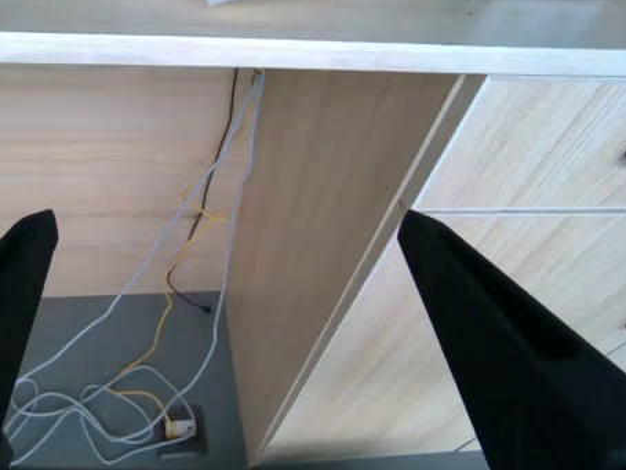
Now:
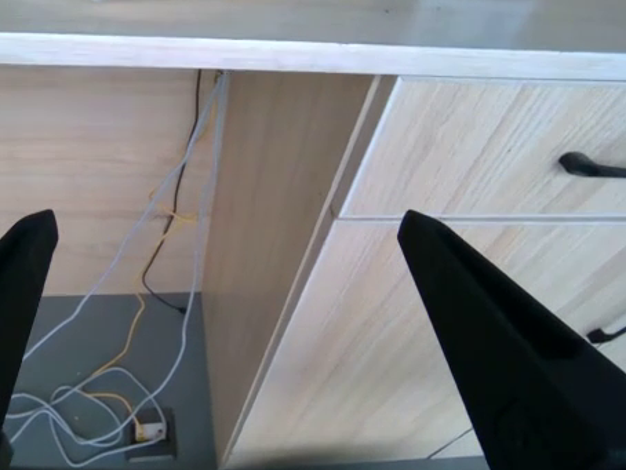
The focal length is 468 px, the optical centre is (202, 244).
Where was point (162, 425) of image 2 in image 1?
[191, 422]
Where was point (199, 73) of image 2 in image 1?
[237, 73]
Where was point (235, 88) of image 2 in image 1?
[269, 87]
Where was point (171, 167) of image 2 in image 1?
[205, 167]
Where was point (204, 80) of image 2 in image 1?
[241, 80]
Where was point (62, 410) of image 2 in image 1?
[92, 408]
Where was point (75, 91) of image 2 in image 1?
[111, 94]
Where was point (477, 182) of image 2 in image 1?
[545, 176]
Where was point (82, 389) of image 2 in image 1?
[110, 387]
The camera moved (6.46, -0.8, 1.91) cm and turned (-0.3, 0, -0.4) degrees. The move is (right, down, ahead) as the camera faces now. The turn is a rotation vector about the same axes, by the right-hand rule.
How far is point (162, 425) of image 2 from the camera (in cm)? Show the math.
Match in image 1: (191, 422)
Lens distortion: small
Corrected for the turn = (191, 422) rotated by (0.3, 0, 0.4) degrees = (190, 419)
Parallax in x = 190 - 162 = 28 px
Pixels from centre = 190 - 202 = -12 px
Depth = (focal length * move right - pixels from centre * move ahead) / parallax = (468 * 6.46 - (-12) * 1.91) / 28 = (3023.28 - (-22.92)) / 28 = 3046.2 / 28 = 108.8 cm
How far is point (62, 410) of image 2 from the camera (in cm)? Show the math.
Match in image 1: (92, 408)
Lens distortion: small
Corrected for the turn = (92, 408) rotated by (0.3, 0, 0.4) degrees = (91, 404)
Parallax in x = 91 - 62 = 29 px
Pixels from centre = 91 - 202 = -111 px
Depth = (focal length * move right - pixels from centre * move ahead) / parallax = (468 * 6.46 - (-111) * 1.91) / 29 = (3023.28 - (-212.01)) / 29 = 3235.29 / 29 = 111.6 cm
